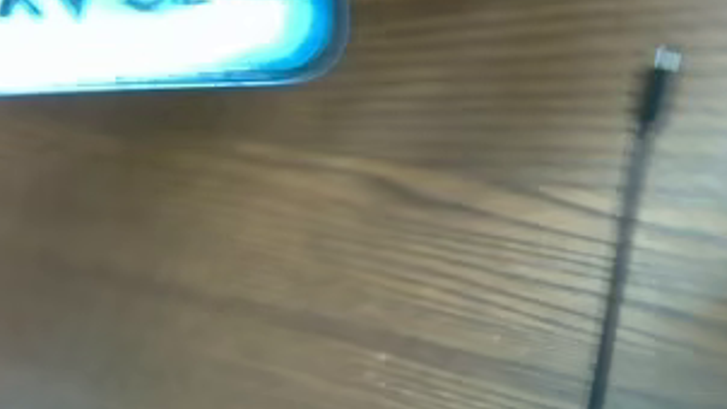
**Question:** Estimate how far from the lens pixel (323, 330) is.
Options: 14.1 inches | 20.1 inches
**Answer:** 14.1 inches

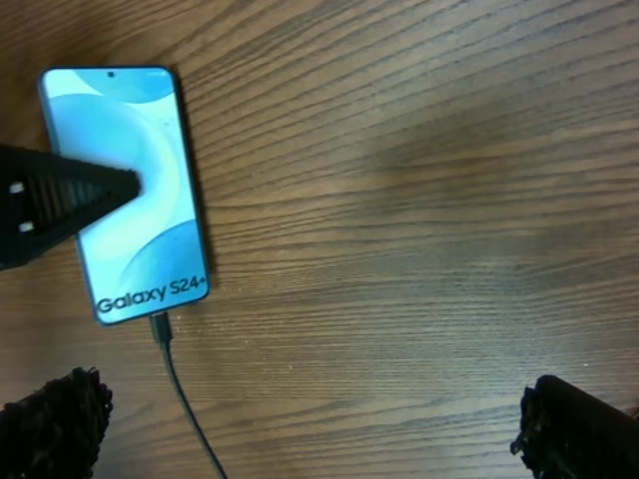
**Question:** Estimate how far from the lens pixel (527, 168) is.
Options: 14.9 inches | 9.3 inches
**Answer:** 9.3 inches

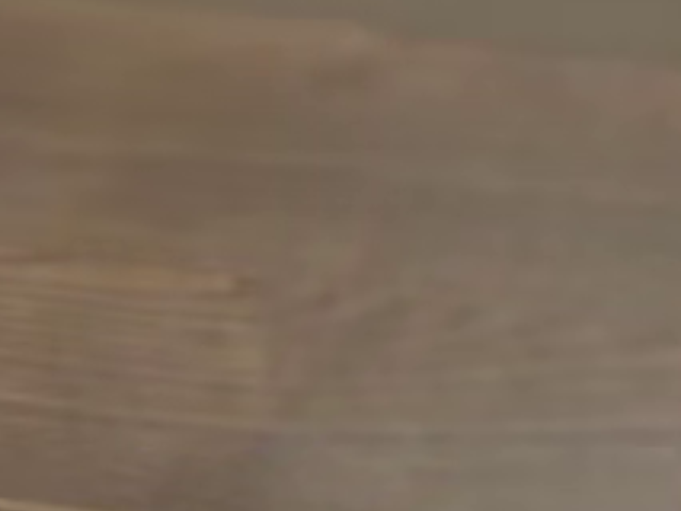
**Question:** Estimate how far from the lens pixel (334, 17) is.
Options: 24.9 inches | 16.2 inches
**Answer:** 24.9 inches

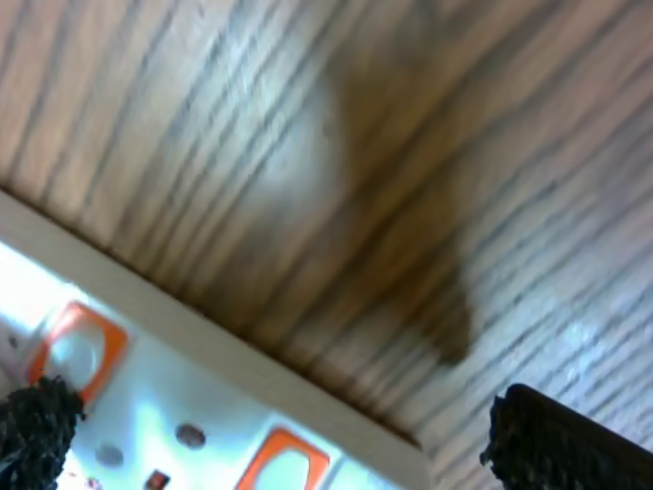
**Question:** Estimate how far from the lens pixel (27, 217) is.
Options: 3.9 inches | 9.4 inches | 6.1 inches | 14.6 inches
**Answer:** 3.9 inches

